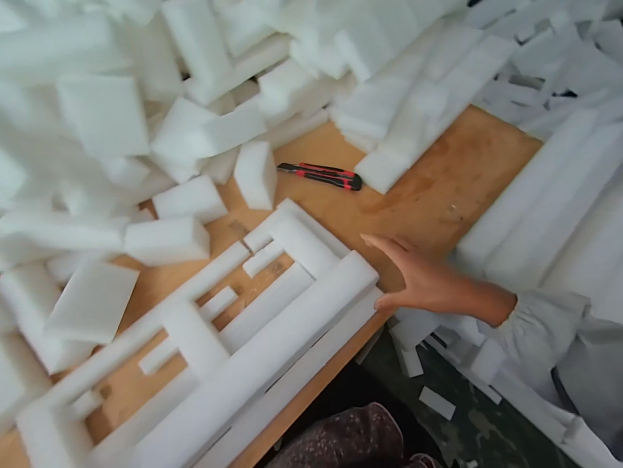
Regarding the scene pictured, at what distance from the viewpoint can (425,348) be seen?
1.002m

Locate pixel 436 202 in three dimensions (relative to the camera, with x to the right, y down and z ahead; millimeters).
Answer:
(253, -64, 554)

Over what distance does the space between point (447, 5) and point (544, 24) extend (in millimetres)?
865

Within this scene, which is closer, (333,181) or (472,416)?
(333,181)

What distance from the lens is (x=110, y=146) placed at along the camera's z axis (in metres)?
0.465

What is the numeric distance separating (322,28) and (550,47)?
1.219 metres

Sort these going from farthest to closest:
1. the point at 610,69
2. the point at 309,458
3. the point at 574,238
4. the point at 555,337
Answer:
the point at 610,69
the point at 574,238
the point at 309,458
the point at 555,337

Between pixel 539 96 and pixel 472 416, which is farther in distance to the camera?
pixel 539 96

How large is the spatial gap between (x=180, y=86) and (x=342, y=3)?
32.8 centimetres

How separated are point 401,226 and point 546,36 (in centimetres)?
118.9

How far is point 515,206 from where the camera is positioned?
53.8cm

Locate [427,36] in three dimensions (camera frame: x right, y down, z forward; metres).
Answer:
(0.214, -0.365, 0.504)

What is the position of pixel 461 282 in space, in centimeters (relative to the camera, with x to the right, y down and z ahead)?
(17.7, 5.8, 32.3)

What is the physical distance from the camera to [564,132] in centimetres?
56.4

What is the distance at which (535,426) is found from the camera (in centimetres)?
85.9

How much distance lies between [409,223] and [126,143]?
20.97 inches

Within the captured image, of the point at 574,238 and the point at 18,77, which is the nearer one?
the point at 18,77

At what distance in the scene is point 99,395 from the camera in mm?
427

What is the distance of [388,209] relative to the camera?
54.9cm

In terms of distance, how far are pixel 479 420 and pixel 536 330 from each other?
2.941 ft

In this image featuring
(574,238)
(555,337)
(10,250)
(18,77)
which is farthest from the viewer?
(574,238)

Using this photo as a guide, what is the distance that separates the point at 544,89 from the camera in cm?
121.9

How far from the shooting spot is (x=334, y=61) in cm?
44.5
